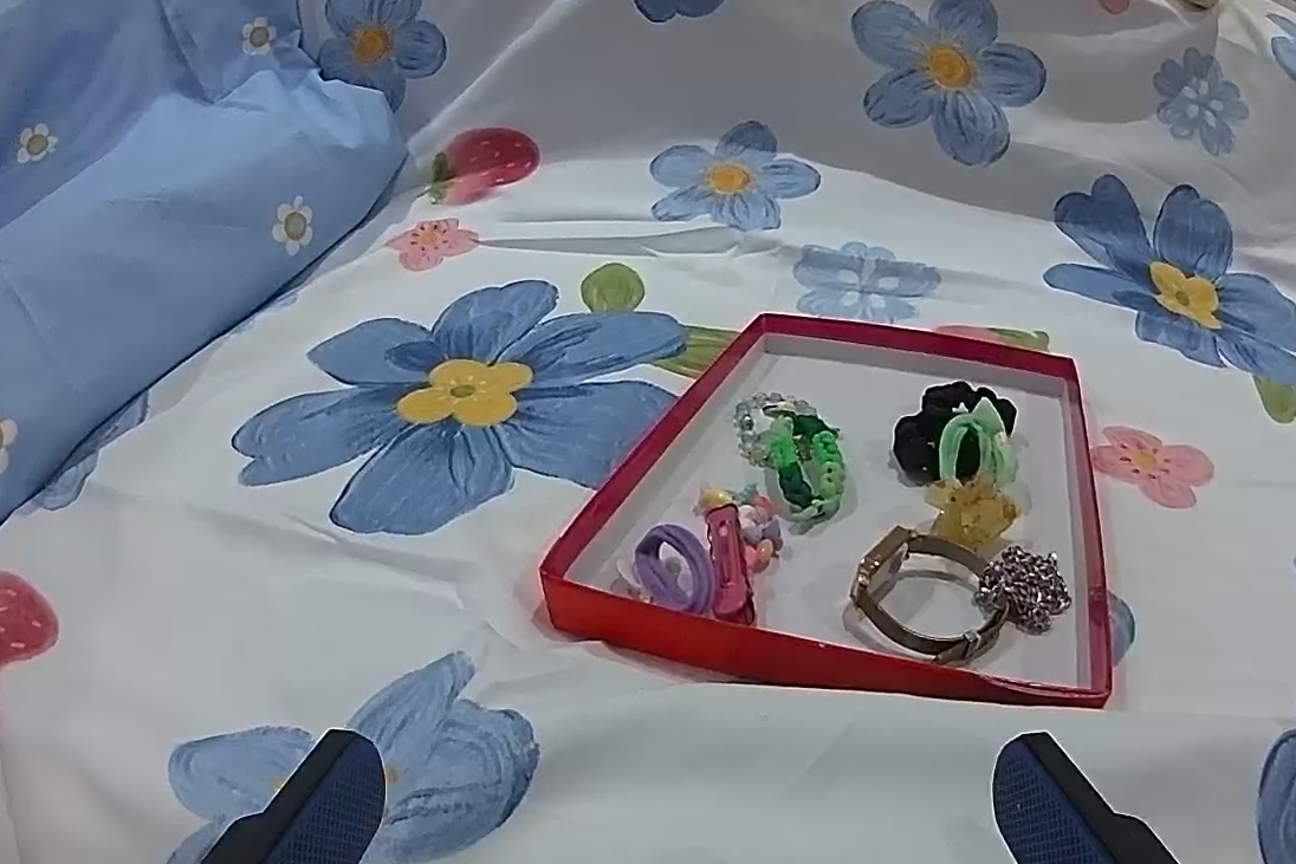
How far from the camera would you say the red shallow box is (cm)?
roughly 44.9 centimeters
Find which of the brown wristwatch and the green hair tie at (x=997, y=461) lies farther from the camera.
the green hair tie
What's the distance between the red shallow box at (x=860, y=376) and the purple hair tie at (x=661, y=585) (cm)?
roughly 23.5 centimeters
